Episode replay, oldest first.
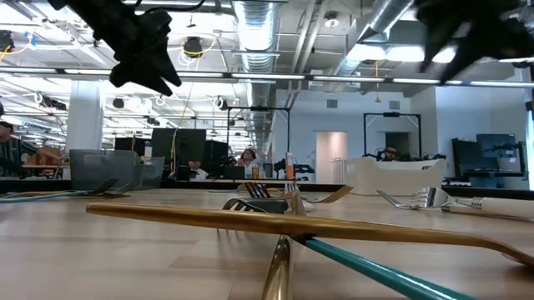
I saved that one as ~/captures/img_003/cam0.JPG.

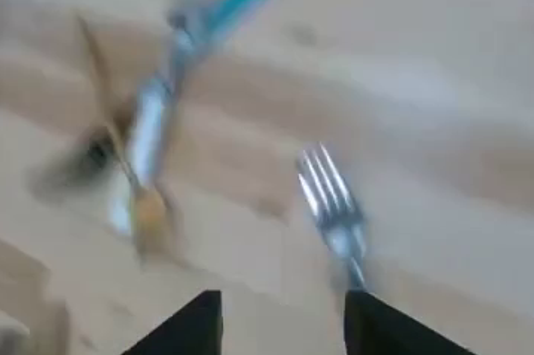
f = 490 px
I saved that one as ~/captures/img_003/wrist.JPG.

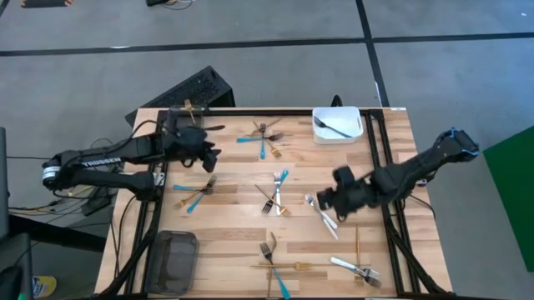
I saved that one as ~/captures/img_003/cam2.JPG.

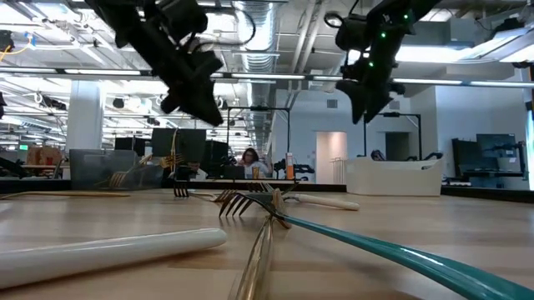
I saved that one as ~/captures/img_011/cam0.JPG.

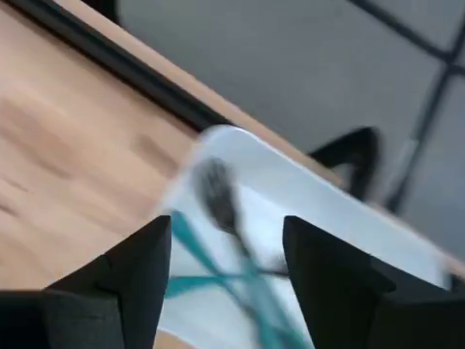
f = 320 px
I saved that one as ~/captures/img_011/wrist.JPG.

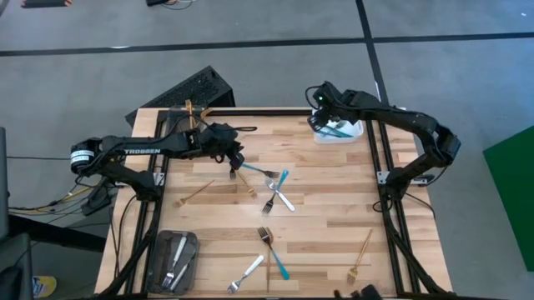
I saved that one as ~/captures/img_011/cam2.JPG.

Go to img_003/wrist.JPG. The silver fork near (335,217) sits 15.8 cm from the gripper's fingertips.
